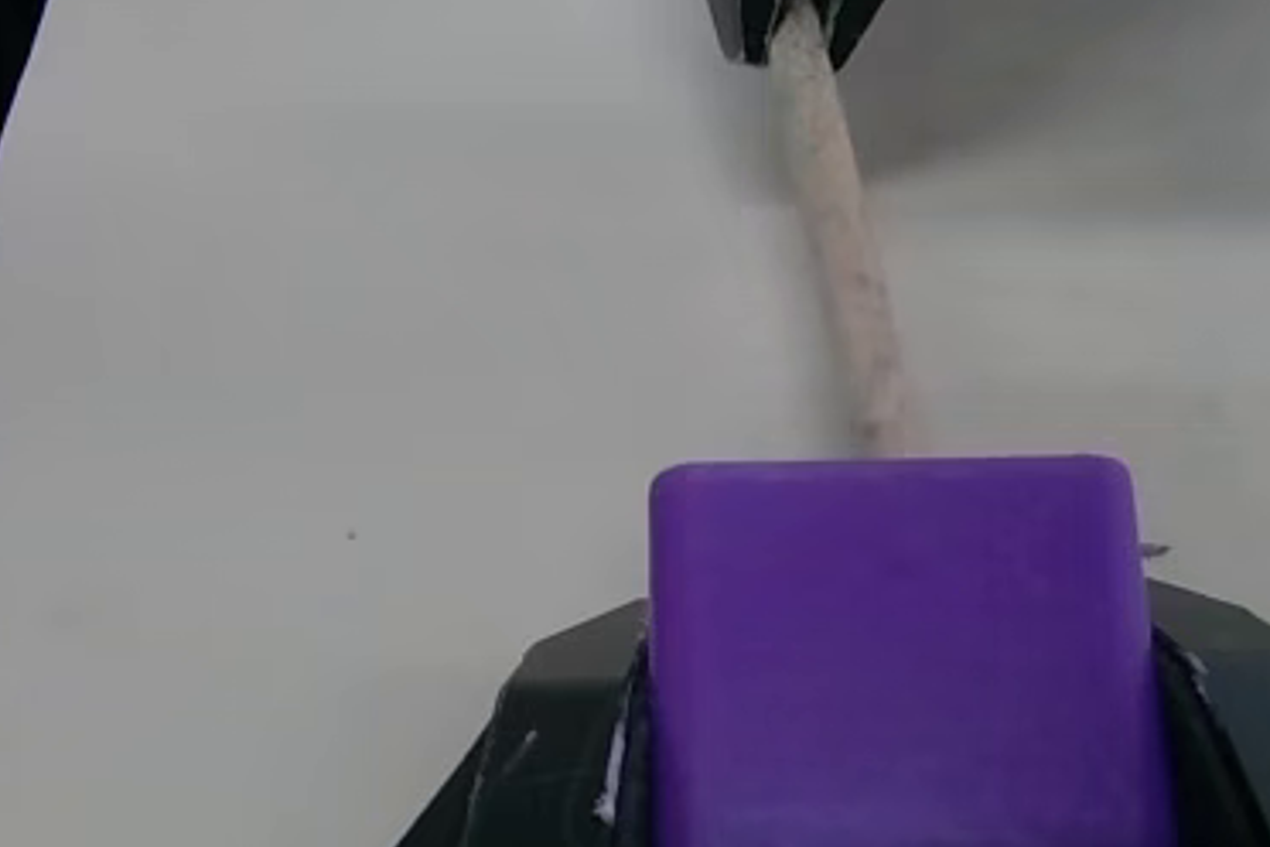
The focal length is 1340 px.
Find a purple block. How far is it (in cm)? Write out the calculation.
Location: (902, 701)
Endpoints: (653, 741), (1158, 728)
Apparent size = √((1158 - 653)² + (741 - 728)²) = 505 px
Real size ≈ 2.8 cm
Depth = focal length · real size / apparent size = 1340 · 2.8 / 505 = 7.4 cm
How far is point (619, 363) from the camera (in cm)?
11.7
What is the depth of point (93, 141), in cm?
13.2
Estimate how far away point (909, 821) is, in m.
0.071
